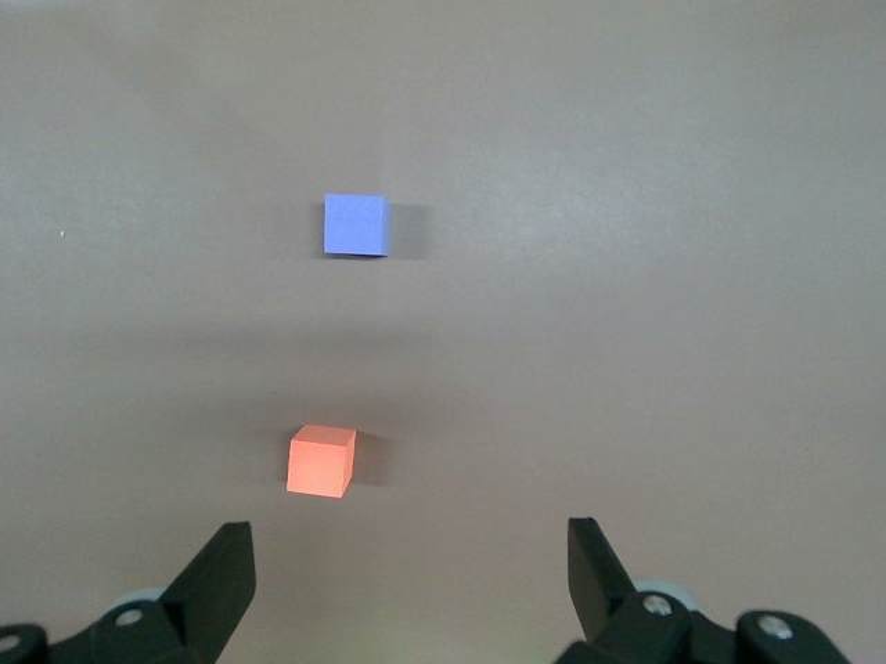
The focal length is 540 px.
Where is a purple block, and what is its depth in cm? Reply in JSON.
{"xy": [356, 223], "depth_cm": 54.7}
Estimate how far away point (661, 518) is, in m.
0.65
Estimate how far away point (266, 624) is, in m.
0.69
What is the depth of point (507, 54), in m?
0.57
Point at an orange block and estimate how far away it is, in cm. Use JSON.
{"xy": [321, 459], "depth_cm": 58.3}
